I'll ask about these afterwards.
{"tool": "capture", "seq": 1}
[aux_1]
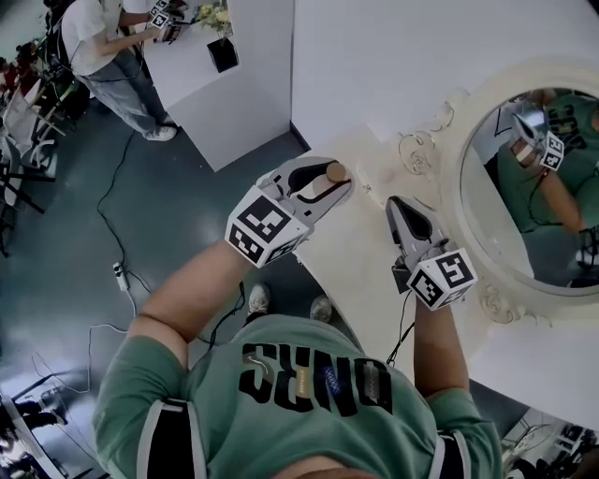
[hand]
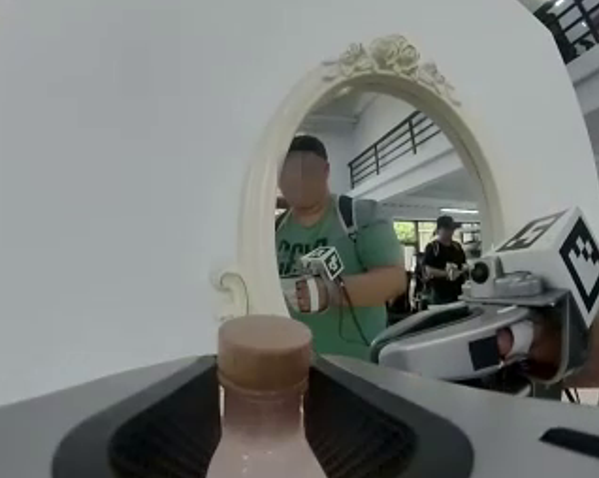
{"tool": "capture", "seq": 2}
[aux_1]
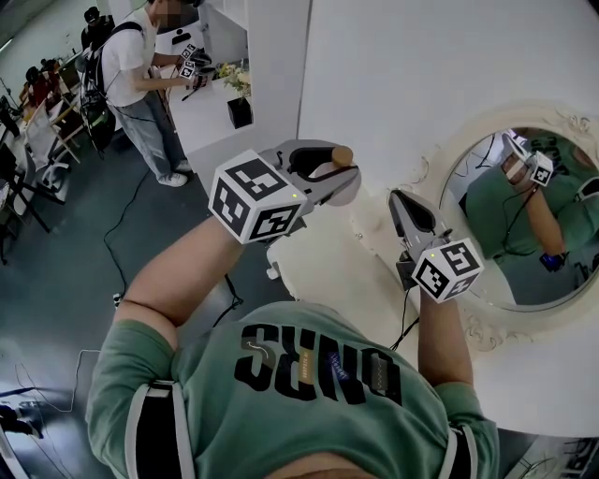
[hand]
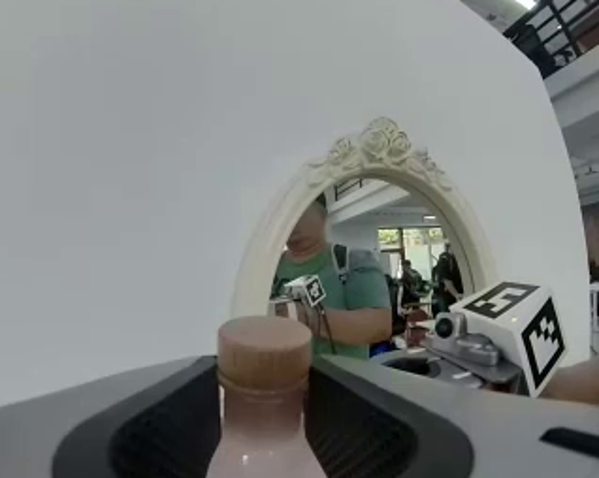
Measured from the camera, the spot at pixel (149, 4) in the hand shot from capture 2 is 17.2 in away.
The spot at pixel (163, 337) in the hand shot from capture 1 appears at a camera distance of 15.4 in.
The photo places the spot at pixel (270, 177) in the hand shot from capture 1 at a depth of 16.3 in.
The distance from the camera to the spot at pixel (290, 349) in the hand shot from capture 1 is 3.9 in.
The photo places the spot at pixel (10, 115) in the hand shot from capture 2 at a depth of 13.8 in.
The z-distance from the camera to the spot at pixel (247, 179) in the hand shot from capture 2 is 17.9 in.
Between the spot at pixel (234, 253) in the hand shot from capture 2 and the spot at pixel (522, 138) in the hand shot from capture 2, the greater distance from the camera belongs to the spot at pixel (522, 138) in the hand shot from capture 2.
